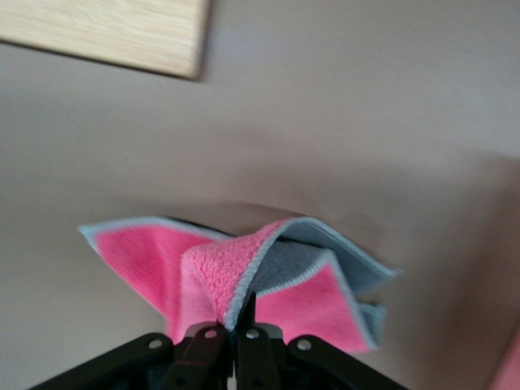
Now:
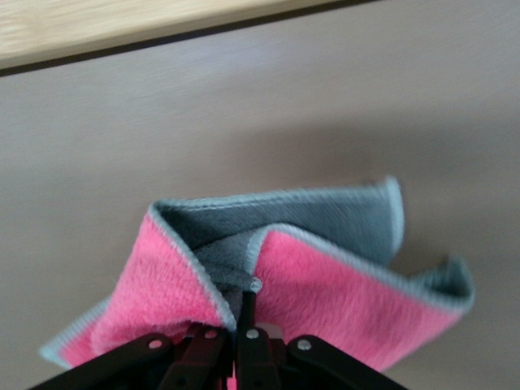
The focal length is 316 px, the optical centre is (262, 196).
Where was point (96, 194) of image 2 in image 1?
out of view
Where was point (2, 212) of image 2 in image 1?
out of view
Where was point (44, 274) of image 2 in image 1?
out of view
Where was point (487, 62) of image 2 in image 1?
[123, 114]
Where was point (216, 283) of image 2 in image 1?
moved
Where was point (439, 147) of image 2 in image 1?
[91, 155]
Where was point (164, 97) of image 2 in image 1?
out of view
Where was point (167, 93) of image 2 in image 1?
out of view
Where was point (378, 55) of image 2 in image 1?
[60, 86]
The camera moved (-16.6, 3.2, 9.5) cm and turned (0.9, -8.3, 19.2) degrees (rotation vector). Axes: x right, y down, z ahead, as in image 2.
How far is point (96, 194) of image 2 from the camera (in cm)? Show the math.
In image 1: out of view, so can't triangulate
Depth ≈ 15.6 cm
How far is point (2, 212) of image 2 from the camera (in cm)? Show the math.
In image 1: out of view, so can't triangulate
Depth ≈ 16.3 cm
